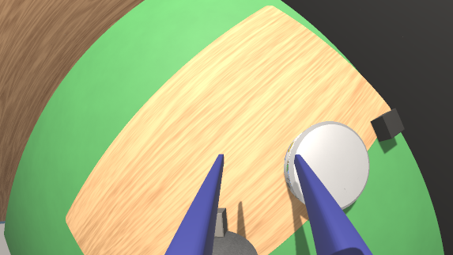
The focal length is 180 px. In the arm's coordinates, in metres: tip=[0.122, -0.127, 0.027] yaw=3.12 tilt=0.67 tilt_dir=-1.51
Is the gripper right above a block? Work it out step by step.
Block: pixel (387, 125)
Spot straight below the gripper: (258, 161)
Offset right in the image ≈ 0.143 m
Offset up in the image ≈ 0.036 m
Image right, in the arm's axes = (cos(yaw), sin(yaw)) = (cos(3.12), sin(3.12)) = (-1.000, 0.022)
Image up, in the arm's axes = (-sin(yaw), cos(yaw)) = (-0.022, -1.000)
Move = offset right · image right + offset up · image up = 0.143 · (-1.000, 0.022) + 0.036 · (-0.022, -1.000) = (-0.144, -0.033) m
Target = tip + move = (0.122, -0.127) + (-0.144, -0.033) = (-0.022, -0.160) m
Length of the move = √((-0.144)² + (-0.033)²) = 0.148 m
Lined up (within 0.02 m)? 0.148 ≥ 0.02, so no
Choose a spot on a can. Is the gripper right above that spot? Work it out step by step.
Can: pixel (330, 161)
Spot straight below the gripper: (258, 161)
Offset right in the image ≈ 0.064 m
Offset up in the image ≈ -0.002 m
Image right, in the arm's axes = (cos(yaw), sin(yaw)) = (cos(3.12), sin(3.12)) = (-1.000, 0.022)
Image up, in the arm's axes = (-sin(yaw), cos(yaw)) = (-0.022, -1.000)
Move = offset right · image right + offset up · image up = 0.064 · (-1.000, 0.022) + (-0.002) · (-0.022, -1.000) = (-0.064, 0.003) m
Target = tip + move = (0.122, -0.127) + (-0.064, 0.003) = (0.058, -0.124) m
Length of the move = √((-0.064)² + 0.003²) = 0.064 m
Lined up (within 0.02 m)? 0.064 ≥ 0.02, so no
